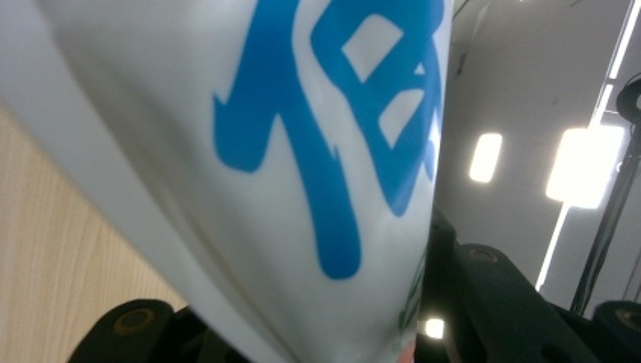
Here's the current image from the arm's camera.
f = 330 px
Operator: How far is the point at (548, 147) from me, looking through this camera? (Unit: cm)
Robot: 234.0 centimetres.
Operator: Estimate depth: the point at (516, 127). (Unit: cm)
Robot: 243.7 centimetres.
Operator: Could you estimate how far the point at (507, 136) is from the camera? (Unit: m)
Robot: 2.473 metres.
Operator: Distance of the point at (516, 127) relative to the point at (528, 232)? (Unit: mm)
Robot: 780 millimetres.
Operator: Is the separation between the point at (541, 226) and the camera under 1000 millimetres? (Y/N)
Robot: N.
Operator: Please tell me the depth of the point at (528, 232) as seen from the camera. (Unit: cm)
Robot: 241.8 centimetres.
